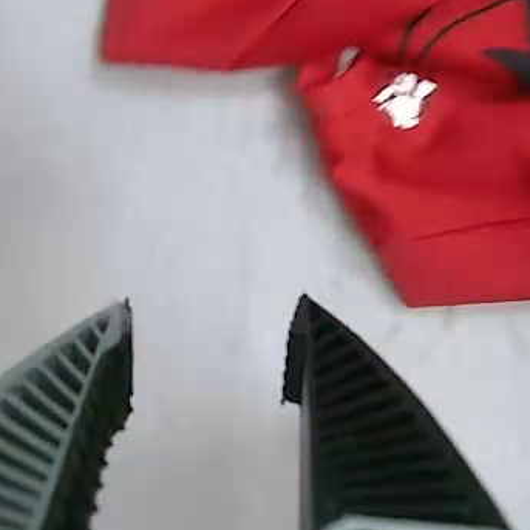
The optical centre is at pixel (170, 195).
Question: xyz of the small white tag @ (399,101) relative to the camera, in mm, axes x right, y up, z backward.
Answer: (88, 36, -272)

